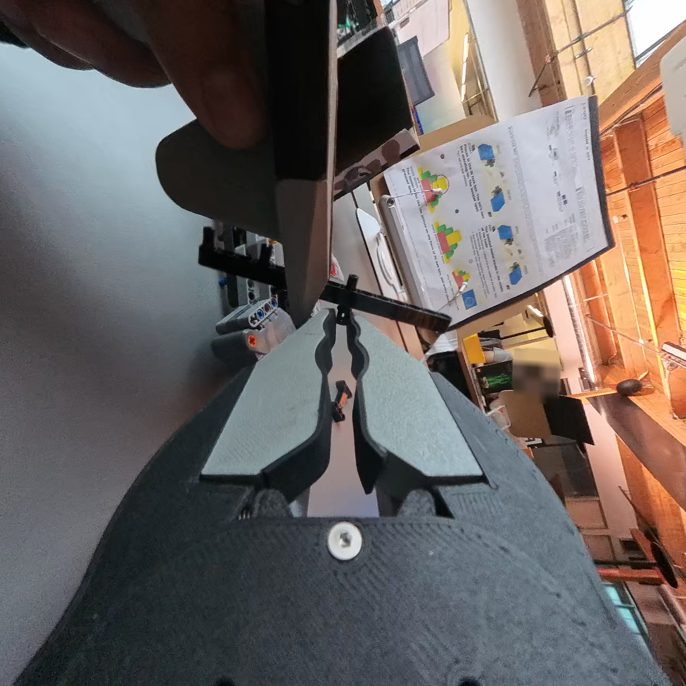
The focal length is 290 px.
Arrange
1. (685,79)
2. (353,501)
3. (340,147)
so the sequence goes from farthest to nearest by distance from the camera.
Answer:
1. (685,79)
2. (340,147)
3. (353,501)

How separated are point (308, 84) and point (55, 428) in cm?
13.8

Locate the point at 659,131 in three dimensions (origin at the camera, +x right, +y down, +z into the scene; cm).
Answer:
(394.1, -263.4, 358.1)

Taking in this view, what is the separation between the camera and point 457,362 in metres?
2.06

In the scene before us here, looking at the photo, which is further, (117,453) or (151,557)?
(117,453)

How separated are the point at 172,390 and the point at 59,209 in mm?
91

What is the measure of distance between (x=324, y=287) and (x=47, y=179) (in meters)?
0.12

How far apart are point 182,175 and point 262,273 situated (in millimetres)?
44

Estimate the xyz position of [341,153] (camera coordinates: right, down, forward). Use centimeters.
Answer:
(-0.1, -21.4, 32.5)

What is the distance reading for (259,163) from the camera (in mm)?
94

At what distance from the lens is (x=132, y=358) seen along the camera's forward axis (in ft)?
0.44

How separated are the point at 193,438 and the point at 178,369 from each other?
93mm

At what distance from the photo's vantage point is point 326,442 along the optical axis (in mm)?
79

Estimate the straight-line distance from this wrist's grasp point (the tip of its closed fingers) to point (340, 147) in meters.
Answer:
0.27

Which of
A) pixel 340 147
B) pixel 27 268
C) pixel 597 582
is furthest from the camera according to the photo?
pixel 340 147

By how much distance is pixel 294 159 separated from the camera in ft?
0.27

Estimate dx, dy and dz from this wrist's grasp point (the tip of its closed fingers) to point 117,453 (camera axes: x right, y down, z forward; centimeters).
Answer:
(-9.2, 5.9, -3.5)

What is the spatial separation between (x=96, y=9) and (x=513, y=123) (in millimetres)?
588

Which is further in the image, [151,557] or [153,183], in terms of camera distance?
[153,183]

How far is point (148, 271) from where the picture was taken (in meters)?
0.15

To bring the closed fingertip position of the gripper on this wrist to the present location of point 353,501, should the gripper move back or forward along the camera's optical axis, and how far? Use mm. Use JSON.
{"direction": "forward", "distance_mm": 114}

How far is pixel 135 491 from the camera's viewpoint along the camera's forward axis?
6.0 cm

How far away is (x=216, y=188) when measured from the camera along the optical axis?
98mm

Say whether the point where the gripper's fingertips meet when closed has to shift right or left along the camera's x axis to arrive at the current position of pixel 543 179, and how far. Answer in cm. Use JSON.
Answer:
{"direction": "right", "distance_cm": 35.4}

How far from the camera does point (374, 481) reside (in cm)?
7.5

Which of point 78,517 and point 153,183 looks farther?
point 153,183

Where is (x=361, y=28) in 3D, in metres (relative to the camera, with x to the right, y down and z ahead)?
(0.100, -1.749, 1.598)
